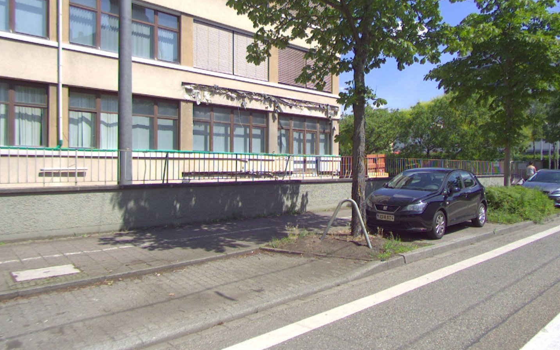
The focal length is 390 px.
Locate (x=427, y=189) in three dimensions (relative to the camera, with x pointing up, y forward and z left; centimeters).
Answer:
(-30, 852, -316)

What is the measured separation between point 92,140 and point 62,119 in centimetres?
164

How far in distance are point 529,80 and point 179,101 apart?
1464 cm

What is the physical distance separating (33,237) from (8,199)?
809mm

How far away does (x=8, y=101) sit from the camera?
1440cm

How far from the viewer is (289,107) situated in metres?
24.0

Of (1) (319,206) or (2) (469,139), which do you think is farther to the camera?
(2) (469,139)

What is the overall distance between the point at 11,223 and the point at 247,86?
16170mm

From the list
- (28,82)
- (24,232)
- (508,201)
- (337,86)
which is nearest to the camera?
(24,232)

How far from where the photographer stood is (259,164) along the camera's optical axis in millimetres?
22472

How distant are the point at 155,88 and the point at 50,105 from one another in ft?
15.1

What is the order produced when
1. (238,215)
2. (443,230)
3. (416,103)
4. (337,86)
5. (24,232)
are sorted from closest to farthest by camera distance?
(24,232) → (443,230) → (238,215) → (337,86) → (416,103)

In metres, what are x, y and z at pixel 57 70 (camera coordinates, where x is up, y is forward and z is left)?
(4.06, 15.19, 8.97)

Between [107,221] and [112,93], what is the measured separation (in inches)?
419

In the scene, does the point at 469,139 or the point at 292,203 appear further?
the point at 469,139

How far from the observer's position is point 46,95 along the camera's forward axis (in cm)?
1518

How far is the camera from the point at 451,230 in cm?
905

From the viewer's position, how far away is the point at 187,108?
1928 cm

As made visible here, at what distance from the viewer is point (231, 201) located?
1017 cm

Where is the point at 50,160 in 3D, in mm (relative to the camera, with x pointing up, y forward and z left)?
(541, 15125, 9161)

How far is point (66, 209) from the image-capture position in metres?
7.50

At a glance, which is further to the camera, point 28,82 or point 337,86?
point 337,86

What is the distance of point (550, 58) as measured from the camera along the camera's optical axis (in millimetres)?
11521
